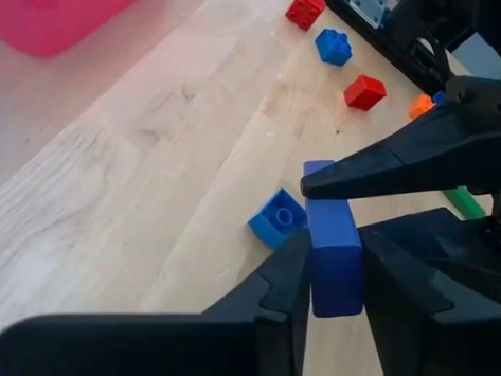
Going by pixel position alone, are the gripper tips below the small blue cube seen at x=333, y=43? Yes.
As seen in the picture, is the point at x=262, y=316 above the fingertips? No.
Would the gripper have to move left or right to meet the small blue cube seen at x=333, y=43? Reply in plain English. To reach the small blue cube seen at x=333, y=43, the hand has to go right.
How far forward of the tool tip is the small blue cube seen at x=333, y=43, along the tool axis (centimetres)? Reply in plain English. Looking down the gripper's axis, the fingertips are behind the small blue cube seen at x=333, y=43 by 31.9cm.
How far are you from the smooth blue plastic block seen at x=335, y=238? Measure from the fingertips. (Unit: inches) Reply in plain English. Straight-line range from the fingertips to the smooth blue plastic block seen at x=335, y=238: 0.5in.
